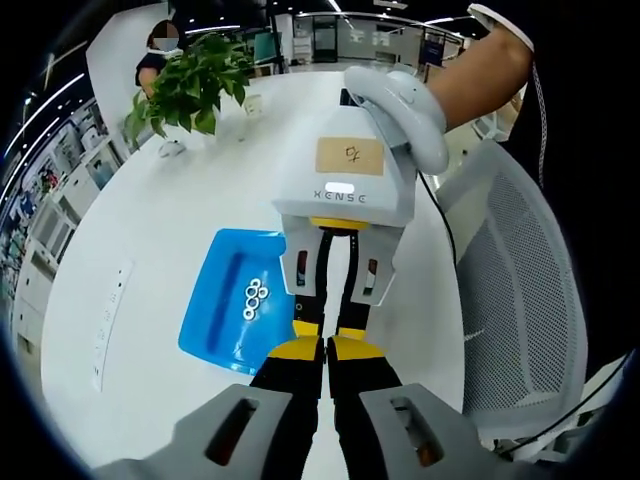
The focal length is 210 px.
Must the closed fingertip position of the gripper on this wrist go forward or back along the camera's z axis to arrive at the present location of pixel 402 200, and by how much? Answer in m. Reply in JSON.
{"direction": "back", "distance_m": 0.038}

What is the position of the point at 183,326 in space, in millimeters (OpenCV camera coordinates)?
(-158, 96, 184)

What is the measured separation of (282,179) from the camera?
0.08 metres

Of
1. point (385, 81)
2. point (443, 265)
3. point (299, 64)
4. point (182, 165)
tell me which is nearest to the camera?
point (385, 81)

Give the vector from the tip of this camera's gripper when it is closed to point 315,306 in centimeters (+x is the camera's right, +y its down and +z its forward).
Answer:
(-1.0, -0.9, 3.7)

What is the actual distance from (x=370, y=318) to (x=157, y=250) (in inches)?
15.17

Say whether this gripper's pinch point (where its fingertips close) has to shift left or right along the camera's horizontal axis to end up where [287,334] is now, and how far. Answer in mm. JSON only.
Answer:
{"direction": "left", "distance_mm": 47}

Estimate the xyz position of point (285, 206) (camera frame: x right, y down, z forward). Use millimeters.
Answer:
(-16, -14, 85)

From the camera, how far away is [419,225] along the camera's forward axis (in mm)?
327

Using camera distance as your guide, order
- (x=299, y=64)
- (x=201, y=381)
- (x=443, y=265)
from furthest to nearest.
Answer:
(x=299, y=64) > (x=443, y=265) > (x=201, y=381)

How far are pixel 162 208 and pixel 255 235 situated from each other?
1.025 feet

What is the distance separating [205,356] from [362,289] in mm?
176

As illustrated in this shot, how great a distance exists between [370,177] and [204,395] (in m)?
0.29

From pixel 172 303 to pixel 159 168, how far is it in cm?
49.6

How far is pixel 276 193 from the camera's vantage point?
82mm

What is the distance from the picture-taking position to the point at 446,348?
0.694 feet

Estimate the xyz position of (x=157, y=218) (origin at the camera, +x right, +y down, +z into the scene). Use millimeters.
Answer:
(-368, -49, 357)

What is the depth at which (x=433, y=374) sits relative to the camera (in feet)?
0.64

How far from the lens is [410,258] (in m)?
0.29

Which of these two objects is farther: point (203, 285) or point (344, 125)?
point (203, 285)

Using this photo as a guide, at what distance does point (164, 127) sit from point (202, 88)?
0.21 m

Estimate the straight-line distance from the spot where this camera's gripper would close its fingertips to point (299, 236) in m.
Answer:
0.07

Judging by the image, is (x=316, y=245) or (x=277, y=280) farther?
(x=277, y=280)

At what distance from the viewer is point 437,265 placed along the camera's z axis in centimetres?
28.2

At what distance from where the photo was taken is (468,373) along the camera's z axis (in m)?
0.21

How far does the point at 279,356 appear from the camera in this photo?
8.1 cm

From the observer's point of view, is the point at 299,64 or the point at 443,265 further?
the point at 299,64
